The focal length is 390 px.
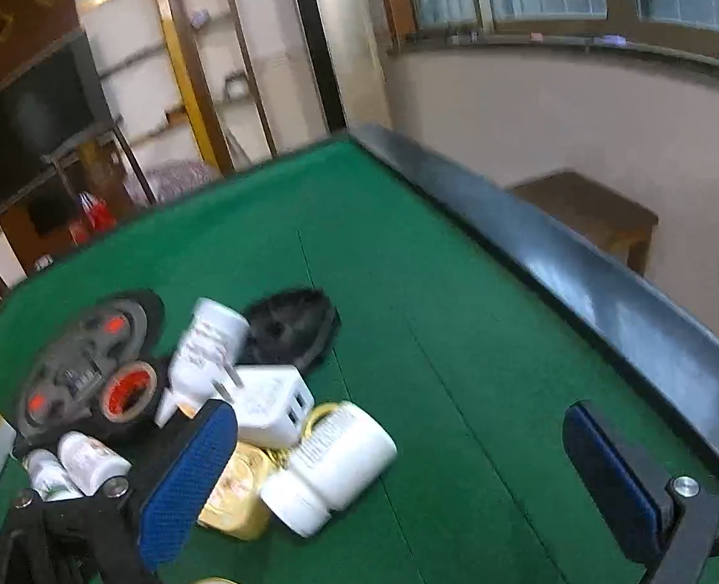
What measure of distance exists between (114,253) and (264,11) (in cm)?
195.0

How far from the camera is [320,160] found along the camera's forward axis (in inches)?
24.23

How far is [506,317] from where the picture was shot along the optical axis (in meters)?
0.230

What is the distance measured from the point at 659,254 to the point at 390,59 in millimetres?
1627

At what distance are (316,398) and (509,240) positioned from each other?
7.22 inches

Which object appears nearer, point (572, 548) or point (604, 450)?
point (604, 450)

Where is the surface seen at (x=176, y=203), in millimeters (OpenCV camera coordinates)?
(-346, -163, 658)

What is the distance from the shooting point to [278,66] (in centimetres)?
195.8

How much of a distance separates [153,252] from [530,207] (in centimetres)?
47.8

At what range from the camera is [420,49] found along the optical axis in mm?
1471

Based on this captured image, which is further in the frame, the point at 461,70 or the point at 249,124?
the point at 249,124

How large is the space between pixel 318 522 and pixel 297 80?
2.339m

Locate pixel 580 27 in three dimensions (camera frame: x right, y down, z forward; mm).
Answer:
(591, -742, 759)

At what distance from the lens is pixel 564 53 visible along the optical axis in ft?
2.595

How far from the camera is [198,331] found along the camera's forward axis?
8.25 inches

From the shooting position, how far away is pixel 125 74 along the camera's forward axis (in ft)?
5.445

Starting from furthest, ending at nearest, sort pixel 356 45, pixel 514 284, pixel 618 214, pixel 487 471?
pixel 356 45, pixel 618 214, pixel 514 284, pixel 487 471

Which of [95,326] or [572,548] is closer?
[572,548]

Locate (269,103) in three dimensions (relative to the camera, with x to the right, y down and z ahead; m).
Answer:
(-0.547, -1.094, 2.041)

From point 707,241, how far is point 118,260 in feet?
3.791

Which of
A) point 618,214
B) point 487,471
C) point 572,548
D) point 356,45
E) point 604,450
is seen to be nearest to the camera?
point 604,450

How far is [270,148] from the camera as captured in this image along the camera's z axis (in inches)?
84.16

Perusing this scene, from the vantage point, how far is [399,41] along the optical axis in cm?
167.1
